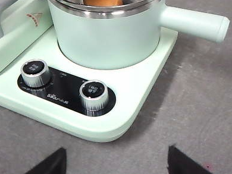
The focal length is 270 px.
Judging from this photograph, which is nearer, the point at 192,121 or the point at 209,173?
the point at 209,173

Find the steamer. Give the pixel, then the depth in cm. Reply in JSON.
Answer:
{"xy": [104, 34], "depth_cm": 31.6}

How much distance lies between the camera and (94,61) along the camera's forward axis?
1.151ft

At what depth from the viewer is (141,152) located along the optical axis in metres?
0.336

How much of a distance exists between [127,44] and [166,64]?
13.1 cm

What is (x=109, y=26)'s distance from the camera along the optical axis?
1.011 feet

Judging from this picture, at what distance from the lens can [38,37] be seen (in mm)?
403

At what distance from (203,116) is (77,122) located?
178 mm

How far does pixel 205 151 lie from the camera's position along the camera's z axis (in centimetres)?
33.5

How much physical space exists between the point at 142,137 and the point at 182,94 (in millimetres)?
99

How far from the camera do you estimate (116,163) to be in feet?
1.073

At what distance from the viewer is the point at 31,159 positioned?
33.3 centimetres

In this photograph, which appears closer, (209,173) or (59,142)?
(209,173)

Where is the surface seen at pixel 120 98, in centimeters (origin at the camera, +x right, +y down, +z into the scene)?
(0.5, 1.4, 32.6)

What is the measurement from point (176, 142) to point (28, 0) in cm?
29.7

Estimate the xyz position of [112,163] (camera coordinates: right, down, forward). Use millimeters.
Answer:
(-4, 93, 327)

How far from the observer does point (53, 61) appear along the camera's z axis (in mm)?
373

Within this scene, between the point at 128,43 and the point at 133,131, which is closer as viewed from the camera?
the point at 128,43
